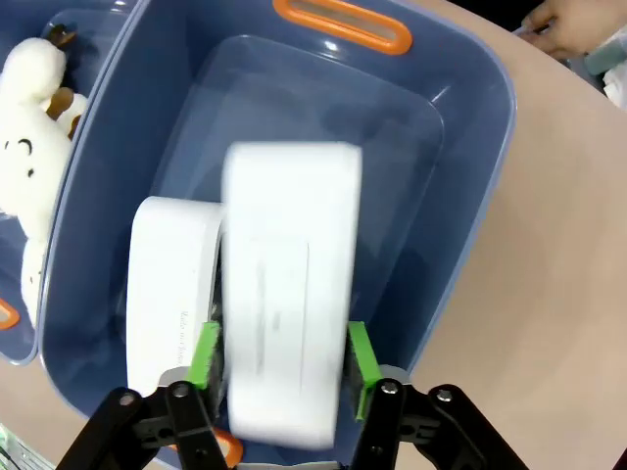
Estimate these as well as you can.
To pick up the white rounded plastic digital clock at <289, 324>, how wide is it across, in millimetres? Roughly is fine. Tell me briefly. Looks like 58 millimeters.
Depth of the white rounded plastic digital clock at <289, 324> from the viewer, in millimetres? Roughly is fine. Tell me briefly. 156 millimeters, roughly.
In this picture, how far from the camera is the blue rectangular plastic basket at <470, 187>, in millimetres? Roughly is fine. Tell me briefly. 155 millimeters, roughly.
